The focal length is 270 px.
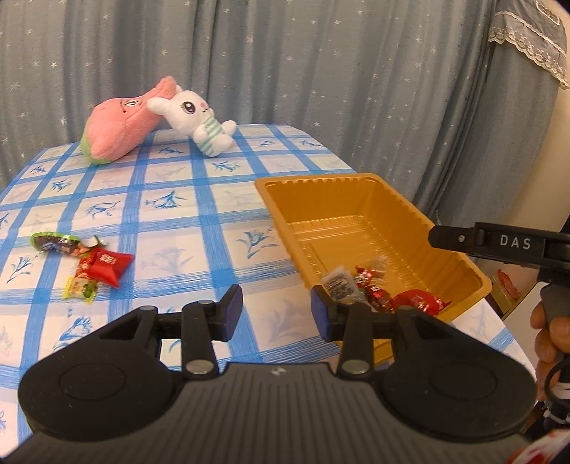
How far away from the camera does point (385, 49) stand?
78.8cm

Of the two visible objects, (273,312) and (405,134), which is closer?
(273,312)

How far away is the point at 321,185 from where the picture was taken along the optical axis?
0.381 metres

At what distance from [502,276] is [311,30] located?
153.4 centimetres

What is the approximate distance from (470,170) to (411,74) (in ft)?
1.673

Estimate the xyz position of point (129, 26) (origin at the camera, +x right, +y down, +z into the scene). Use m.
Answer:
(-0.420, -0.565, 0.504)

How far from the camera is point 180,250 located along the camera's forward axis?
0.316 m

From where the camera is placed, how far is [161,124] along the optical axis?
640mm

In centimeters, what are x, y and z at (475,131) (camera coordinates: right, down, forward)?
(90.1, -43.2, 91.1)

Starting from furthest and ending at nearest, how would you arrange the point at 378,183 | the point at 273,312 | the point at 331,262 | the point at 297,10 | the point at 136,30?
the point at 297,10 → the point at 136,30 → the point at 378,183 → the point at 331,262 → the point at 273,312

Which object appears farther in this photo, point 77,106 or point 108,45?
point 77,106

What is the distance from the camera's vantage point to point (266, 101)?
2.565 ft

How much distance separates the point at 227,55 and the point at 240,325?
2.264 ft

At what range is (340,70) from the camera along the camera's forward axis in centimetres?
74.9

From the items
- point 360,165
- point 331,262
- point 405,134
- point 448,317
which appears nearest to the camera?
point 448,317

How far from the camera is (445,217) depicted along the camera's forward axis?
1165 mm

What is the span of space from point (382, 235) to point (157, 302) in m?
0.324

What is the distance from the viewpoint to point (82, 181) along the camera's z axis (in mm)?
408

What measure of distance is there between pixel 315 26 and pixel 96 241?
815mm

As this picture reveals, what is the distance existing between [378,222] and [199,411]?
1.298 ft

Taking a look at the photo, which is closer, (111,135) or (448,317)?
(448,317)

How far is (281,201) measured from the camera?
367 millimetres

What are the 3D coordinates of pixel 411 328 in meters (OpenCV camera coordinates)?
(0.044, 0.034, 0.075)
